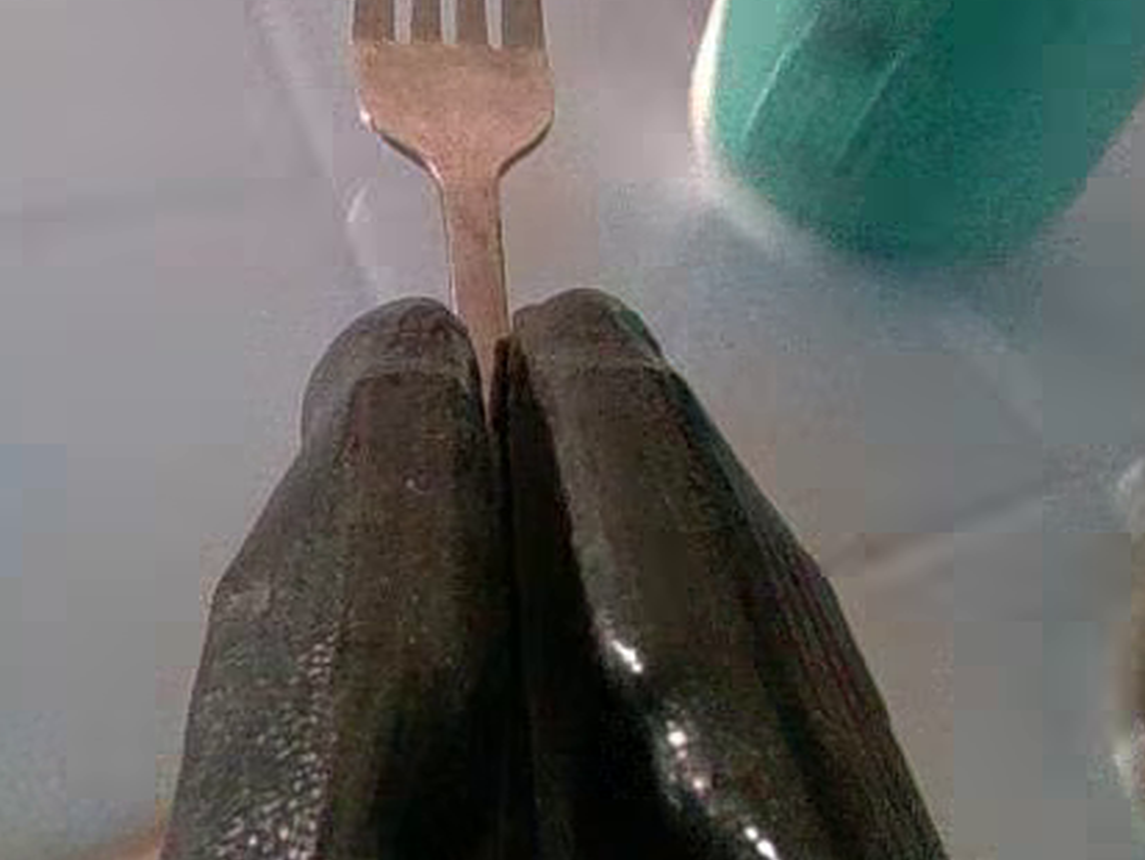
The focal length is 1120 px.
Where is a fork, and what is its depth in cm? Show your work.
Location: (461, 104)
Opposite edges: (358, 77), (546, 61)
Apparent span = √((546 - 358)² + (77 - 61)²) = 189 px
Real span ≈ 2.3 cm
Distance from the camera = focal length · real span / apparent span = 1120 · 2.3 / 189 = 13.6 cm
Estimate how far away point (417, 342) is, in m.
0.083
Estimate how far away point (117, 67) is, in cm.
24.5
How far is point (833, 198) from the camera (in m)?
0.201
